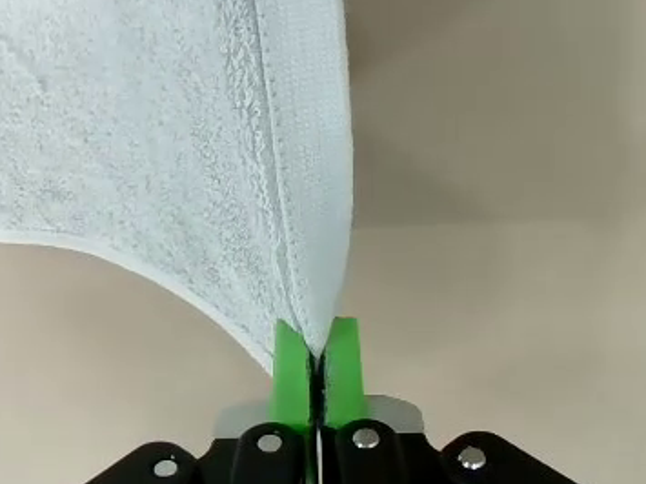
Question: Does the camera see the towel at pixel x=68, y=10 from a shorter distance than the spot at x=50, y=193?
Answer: Yes.

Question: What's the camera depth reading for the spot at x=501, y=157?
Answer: ~23 centimetres.

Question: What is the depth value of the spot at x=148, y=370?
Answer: ~31 centimetres.

